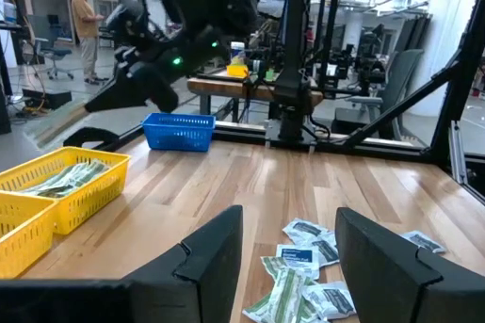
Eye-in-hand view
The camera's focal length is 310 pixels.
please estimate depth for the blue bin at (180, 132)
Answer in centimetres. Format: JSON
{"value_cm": 65.9}
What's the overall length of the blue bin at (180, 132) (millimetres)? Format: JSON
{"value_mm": 140}
